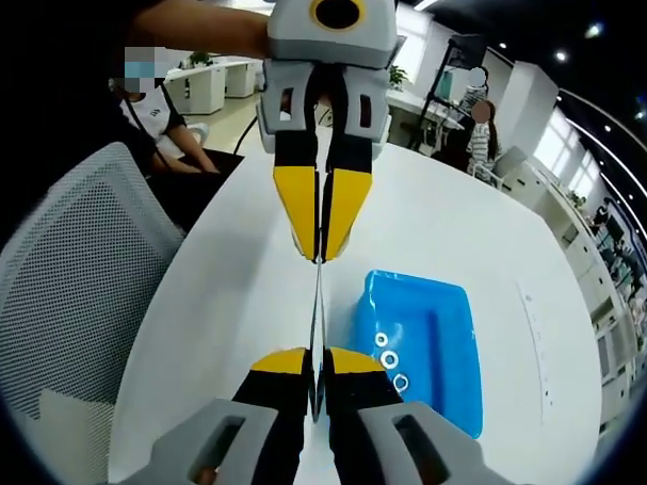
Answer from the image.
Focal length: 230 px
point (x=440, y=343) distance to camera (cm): 22
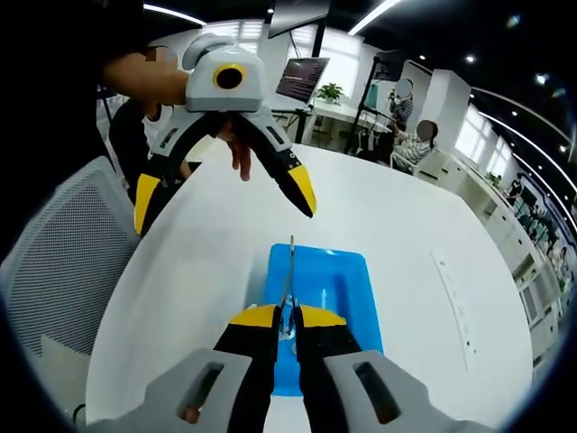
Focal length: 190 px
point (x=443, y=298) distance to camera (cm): 26
